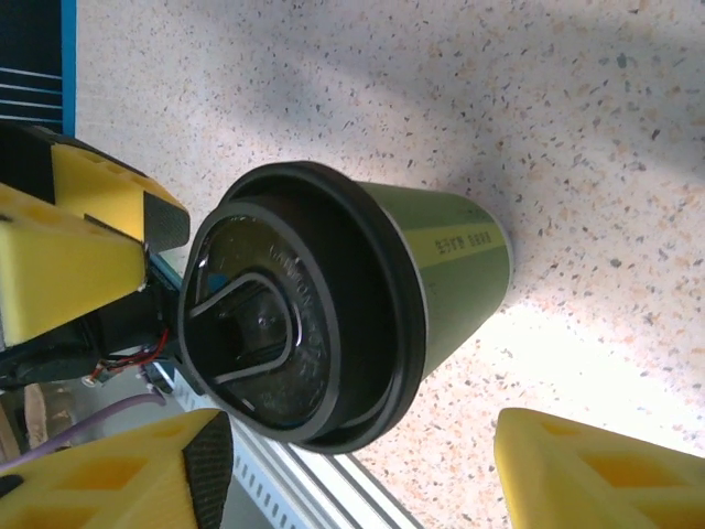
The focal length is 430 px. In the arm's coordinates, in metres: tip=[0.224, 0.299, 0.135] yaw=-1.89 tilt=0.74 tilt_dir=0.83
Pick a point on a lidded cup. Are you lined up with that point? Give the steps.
Lidded cup: at (331, 320)
Where the gripper would land if it went straight down: (399, 403)
Gap right in the image ≈ -0.010 m
Gap up in the image ≈ 0.022 m
Image right, in the arm's axes = (cos(yaw), sin(yaw)) = (cos(-1.89), sin(-1.89)) = (-0.314, -0.949)
Image up, in the arm's axes = (-sin(yaw), cos(yaw)) = (0.949, -0.314)
Move = gap right × image right + gap up × image up = -0.010 × (-0.314, -0.949) + 0.022 × (0.949, -0.314) = (0.024, 0.003) m
New position = tip + move = (0.224, 0.299) + (0.024, 0.003) = (0.248, 0.302) m
Distance to move = √(0.024² + 0.003²) = 0.024 m
Lined up (within 0.02 m)? 0.024 ≥ 0.02, so no
